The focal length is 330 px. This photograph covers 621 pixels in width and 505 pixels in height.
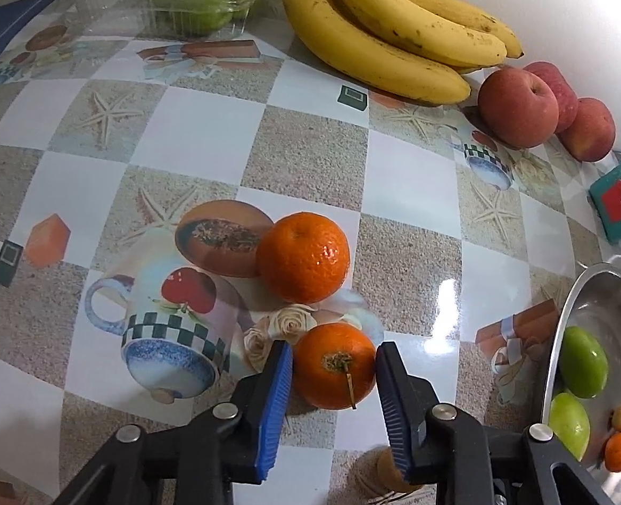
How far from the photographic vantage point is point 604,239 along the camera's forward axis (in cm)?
24.5

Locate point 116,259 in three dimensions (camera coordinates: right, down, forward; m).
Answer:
(-0.097, 0.003, 0.142)

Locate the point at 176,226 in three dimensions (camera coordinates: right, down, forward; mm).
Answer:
(-68, -13, 155)

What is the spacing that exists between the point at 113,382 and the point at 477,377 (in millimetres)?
192

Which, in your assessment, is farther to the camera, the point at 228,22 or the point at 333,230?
the point at 228,22

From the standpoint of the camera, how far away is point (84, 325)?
0.419ft

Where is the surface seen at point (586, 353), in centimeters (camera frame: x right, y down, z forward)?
(18.1, 6.5, 15.1)

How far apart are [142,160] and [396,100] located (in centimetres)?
18.2

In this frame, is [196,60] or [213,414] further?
[196,60]

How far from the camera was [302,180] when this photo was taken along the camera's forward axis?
0.178 m

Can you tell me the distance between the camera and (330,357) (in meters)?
0.119

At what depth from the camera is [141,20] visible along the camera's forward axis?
8.00 inches

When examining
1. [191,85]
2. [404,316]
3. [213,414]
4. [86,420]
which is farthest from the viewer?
[191,85]

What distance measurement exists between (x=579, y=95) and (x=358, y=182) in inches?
14.99

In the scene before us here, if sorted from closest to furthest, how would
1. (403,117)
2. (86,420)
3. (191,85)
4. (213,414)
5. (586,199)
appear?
(213,414) < (86,420) < (191,85) < (403,117) < (586,199)

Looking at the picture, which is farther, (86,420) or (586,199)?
(586,199)

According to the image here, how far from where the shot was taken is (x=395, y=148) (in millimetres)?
200

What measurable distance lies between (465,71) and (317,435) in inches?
11.17

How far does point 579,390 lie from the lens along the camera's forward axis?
152 mm

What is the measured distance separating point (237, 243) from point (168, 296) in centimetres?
4.3

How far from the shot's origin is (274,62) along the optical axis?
0.695 ft

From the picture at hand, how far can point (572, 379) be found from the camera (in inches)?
6.15

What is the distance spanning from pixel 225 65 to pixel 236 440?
22.4cm
